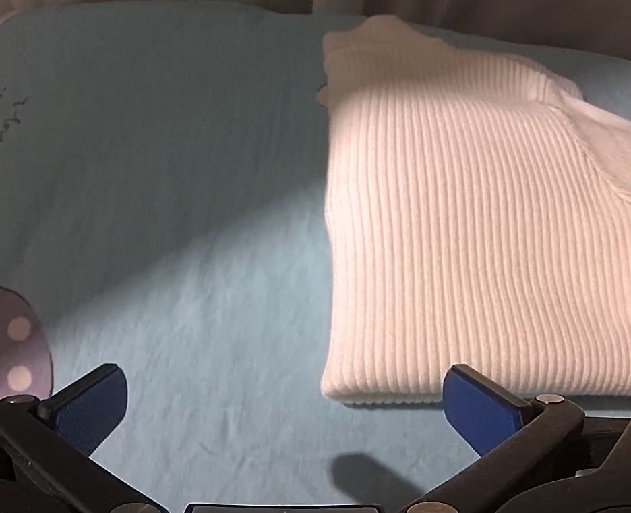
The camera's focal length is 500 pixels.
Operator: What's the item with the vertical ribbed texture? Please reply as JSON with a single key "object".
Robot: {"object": "folded knit garment"}
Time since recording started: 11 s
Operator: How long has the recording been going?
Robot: The recording has been going for 11 seconds.
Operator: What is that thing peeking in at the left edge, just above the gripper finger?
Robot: A purplish item with pale polka dots
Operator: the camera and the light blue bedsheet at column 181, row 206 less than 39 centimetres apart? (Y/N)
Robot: Y
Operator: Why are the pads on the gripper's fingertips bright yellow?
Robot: The fingertip pads are actually dark blue, not yellow.
